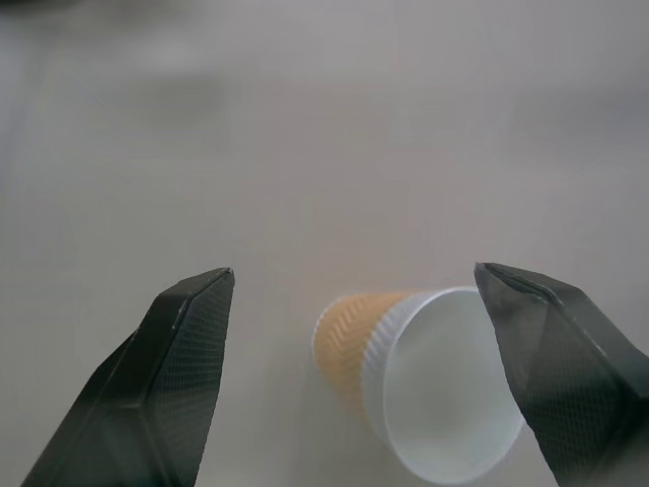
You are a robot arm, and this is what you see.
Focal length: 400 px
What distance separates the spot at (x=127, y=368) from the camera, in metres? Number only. 0.061
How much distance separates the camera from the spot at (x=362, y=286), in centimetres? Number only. 23.4
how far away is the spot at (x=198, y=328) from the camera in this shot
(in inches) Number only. 3.0
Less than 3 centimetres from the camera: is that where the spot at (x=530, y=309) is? no
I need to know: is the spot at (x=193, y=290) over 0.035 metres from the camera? yes
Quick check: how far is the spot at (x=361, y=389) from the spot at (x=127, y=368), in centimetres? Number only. 11.8
